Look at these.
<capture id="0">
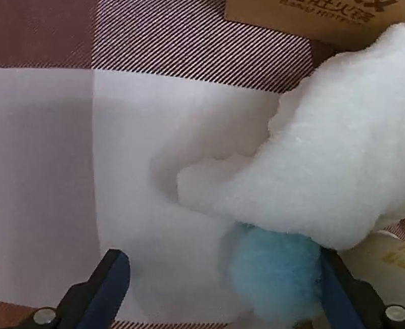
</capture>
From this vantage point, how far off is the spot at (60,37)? approx. 0.129 meters
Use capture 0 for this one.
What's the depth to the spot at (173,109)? approx. 0.135 meters
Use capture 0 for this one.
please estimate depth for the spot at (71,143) approx. 0.128 meters
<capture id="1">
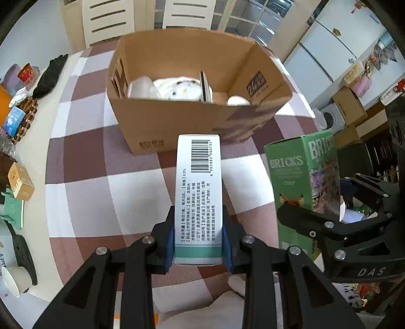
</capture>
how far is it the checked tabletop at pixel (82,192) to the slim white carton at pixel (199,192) approx. 0.248 meters
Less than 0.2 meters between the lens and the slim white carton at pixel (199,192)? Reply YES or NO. YES
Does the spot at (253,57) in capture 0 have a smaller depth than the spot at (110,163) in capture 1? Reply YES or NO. YES
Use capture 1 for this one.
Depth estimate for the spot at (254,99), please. approx. 0.264 meters
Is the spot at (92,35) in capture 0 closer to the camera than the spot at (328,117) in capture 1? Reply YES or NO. YES
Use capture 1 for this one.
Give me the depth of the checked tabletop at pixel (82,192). approx. 0.224 meters
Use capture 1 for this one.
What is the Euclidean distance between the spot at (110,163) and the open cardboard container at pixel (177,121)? approx. 0.164 meters
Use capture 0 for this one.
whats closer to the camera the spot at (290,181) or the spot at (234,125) the spot at (290,181)
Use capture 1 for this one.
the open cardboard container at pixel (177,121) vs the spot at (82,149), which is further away the spot at (82,149)
